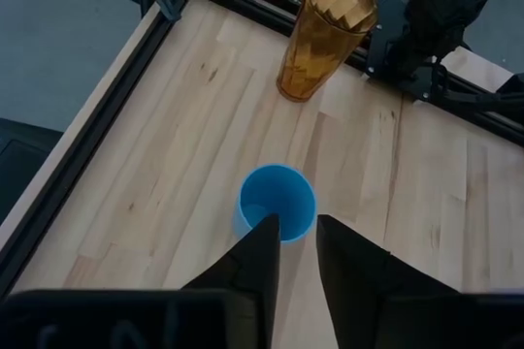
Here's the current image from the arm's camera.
(1) If the picture loses rows of pixels from its top, does the blue cup @ [277, 192] outlast the amber cup @ [335, 22]?
Solution: Yes.
(2) If the gripper ignored the item closer to the image's bottom edge, which of the amber cup @ [335, 22] or the blue cup @ [277, 192] would it pick?
Solution: The amber cup.
(3) From the camera's view, which way would the amber cup @ [335, 22] have to be slid to move it away from the gripper, left or right?
Solution: Right.
